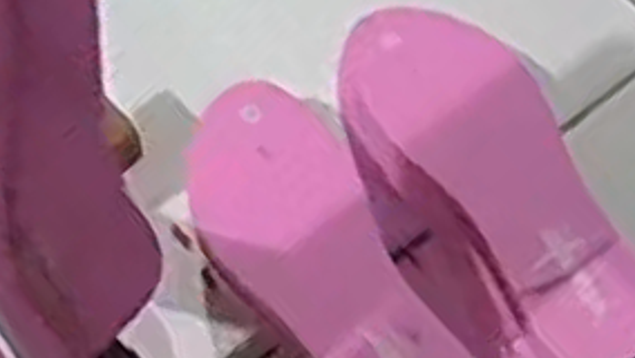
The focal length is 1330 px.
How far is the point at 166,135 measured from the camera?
0.81 m

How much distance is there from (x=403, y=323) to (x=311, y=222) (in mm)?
70

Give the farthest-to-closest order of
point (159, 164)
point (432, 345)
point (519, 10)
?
point (519, 10), point (159, 164), point (432, 345)

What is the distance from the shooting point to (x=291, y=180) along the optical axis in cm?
71.0

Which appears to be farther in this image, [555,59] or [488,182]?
[555,59]

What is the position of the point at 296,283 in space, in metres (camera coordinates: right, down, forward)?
(-0.011, 0.053, 0.676)

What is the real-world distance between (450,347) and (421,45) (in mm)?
170

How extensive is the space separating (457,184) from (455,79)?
0.191 ft

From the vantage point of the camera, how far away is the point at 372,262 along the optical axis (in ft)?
2.29

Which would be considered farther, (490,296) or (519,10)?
(519,10)

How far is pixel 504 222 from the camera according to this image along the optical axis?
2.290ft

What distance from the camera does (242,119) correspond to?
726 mm

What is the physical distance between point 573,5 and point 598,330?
26.7cm

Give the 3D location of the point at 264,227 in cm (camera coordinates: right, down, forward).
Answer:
(-2.7, 2.5, 68.9)

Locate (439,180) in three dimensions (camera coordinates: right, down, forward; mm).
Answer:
(66, 1, 718)

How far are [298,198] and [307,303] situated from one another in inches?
2.35

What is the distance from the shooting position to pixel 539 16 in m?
0.89

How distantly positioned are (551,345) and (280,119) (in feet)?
0.63

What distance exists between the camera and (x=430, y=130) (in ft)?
2.38

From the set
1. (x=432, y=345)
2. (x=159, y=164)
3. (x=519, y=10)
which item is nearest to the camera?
(x=432, y=345)

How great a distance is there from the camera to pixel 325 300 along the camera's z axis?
2.215 feet

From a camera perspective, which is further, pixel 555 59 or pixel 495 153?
pixel 555 59

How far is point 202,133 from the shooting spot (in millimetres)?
728
